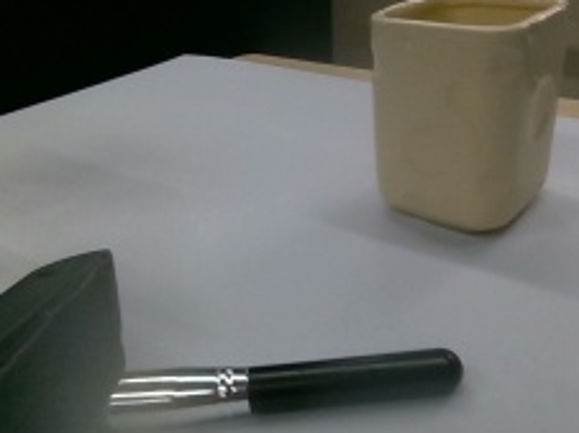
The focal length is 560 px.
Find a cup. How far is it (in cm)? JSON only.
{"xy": [467, 47], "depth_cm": 24.5}
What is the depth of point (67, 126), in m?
0.499
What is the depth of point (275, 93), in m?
0.530
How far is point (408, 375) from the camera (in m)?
0.203
